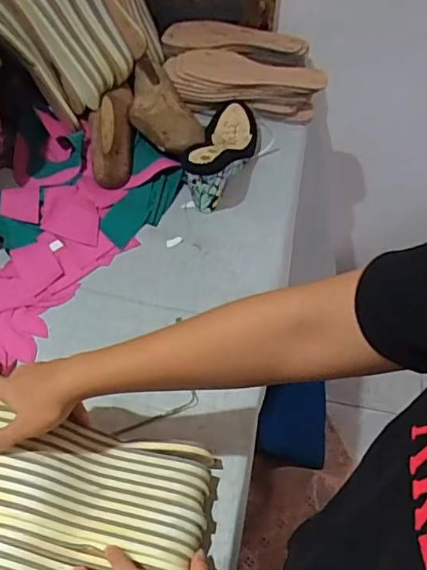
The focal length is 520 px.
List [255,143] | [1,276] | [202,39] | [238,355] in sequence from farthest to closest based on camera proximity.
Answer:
[202,39]
[255,143]
[1,276]
[238,355]

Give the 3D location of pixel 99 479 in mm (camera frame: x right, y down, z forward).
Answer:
(-116, 197, 493)

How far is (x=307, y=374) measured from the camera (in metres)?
0.375

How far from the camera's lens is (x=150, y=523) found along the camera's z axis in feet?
1.535

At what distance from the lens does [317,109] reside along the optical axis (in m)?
0.911

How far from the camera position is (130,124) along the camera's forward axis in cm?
84.1

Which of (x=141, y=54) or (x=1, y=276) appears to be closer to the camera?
(x=1, y=276)

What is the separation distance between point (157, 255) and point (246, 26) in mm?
468

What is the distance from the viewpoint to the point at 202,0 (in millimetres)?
947

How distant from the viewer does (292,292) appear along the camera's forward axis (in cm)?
37.5

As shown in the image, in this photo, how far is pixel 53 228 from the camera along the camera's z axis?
74.8cm

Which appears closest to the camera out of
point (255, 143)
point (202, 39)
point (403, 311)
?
point (403, 311)

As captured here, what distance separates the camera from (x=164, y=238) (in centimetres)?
76.6

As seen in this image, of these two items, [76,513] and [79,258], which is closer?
[76,513]

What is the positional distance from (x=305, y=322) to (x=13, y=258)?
1.655 feet

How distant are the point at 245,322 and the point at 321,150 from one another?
874 mm

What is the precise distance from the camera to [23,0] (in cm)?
77.1

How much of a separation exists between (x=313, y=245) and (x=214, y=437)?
0.847 meters

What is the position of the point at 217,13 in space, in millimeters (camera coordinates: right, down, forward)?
(5, -447, 973)

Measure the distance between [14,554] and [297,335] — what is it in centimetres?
32.1

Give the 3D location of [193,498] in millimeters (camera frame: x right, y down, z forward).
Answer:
(-20, 214, 489)

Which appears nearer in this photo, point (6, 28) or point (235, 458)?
point (235, 458)

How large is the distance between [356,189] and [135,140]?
568 millimetres
